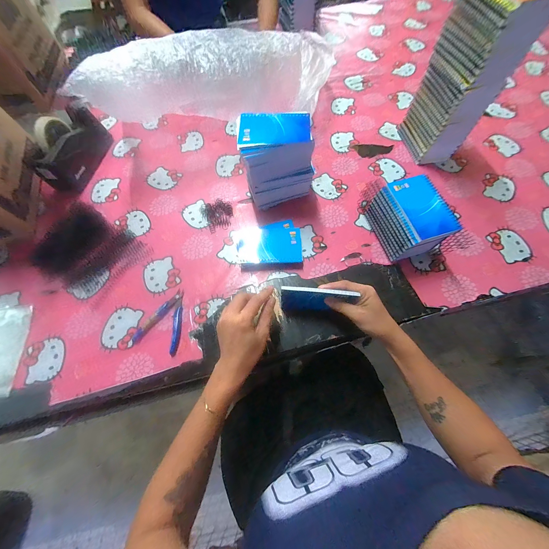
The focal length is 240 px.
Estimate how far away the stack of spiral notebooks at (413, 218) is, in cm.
47.7
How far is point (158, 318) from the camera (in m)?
0.455
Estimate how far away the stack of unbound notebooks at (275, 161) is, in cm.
50.7
